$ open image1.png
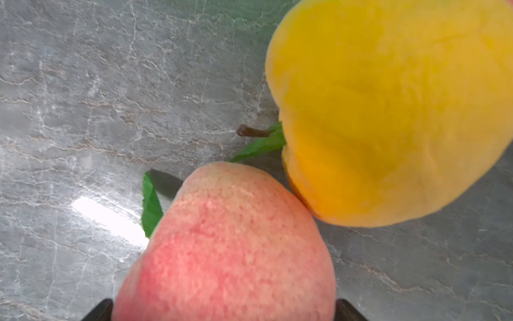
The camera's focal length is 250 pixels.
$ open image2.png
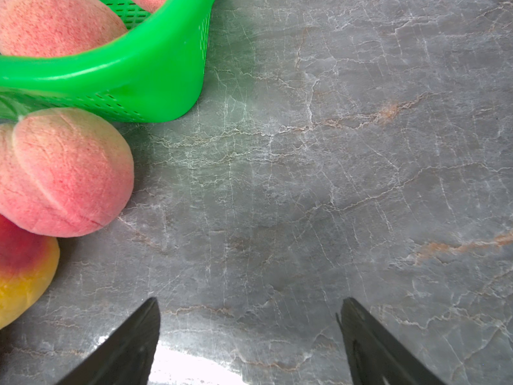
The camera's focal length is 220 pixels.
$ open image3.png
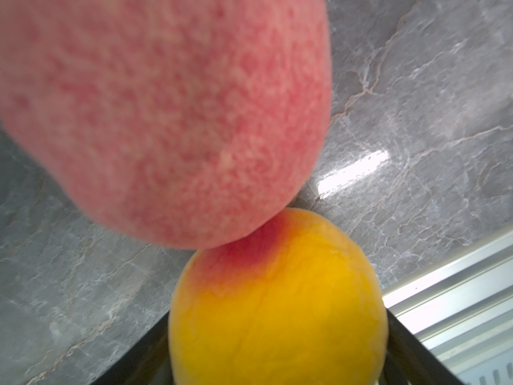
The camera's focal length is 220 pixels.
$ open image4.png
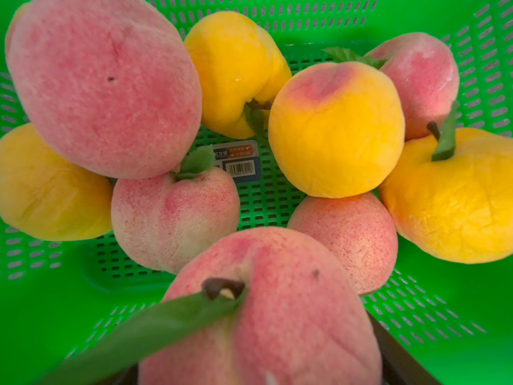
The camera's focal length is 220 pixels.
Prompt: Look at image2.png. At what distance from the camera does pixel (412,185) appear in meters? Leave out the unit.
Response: 0.166

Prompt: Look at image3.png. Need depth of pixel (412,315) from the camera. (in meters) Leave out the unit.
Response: 0.132

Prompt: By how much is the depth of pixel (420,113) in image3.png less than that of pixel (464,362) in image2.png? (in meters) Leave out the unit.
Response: 0.042

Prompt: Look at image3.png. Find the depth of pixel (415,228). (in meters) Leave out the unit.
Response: 0.117

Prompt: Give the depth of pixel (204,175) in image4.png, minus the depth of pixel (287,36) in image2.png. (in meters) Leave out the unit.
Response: -0.066

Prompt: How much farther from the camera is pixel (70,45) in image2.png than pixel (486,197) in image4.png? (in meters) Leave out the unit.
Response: 0.020

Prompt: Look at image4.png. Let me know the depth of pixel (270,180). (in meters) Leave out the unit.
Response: 0.190

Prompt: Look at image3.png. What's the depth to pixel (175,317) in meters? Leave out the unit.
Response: 0.070

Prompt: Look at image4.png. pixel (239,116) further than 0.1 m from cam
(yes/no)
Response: yes

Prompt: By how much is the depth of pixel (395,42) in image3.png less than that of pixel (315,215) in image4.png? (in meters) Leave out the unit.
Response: 0.043

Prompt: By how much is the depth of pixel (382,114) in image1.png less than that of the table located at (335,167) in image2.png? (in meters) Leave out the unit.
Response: 0.099

